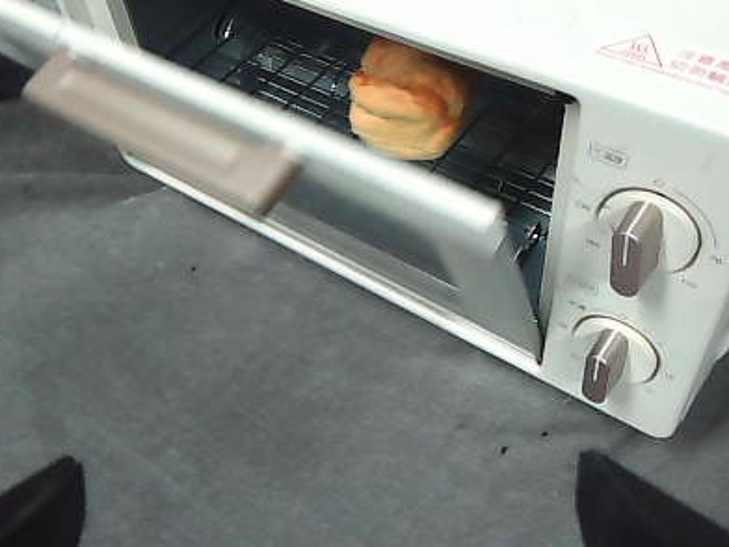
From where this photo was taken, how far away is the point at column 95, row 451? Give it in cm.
43.8 centimeters
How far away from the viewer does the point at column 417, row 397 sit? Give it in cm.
44.5 centimeters
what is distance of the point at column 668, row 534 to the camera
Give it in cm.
9.6 centimeters
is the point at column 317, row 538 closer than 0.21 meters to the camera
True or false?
False
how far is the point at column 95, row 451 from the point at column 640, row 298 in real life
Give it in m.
0.284 meters
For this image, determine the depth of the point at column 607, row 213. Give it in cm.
30.9 centimeters
